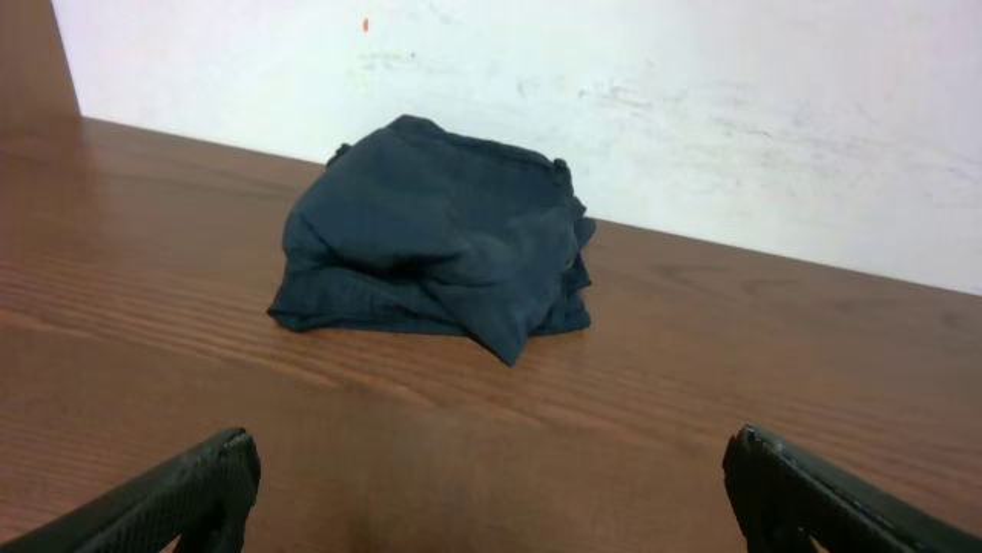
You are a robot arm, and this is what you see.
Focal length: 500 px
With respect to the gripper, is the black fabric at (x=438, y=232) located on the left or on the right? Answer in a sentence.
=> To bring the tool in line with the black fabric at (x=438, y=232), nudge it left.
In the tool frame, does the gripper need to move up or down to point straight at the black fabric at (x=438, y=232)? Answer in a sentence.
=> To aim directly at the black fabric at (x=438, y=232), the end effector must shift, in its own frame, down.
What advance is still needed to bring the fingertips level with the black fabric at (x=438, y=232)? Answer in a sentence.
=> Projected onto the approach axis, the distance from the fingertips to the black fabric at (x=438, y=232) comes to 25.3 cm.
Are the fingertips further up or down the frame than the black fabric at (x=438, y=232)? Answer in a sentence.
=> In the frame, the fingertips appear further down.
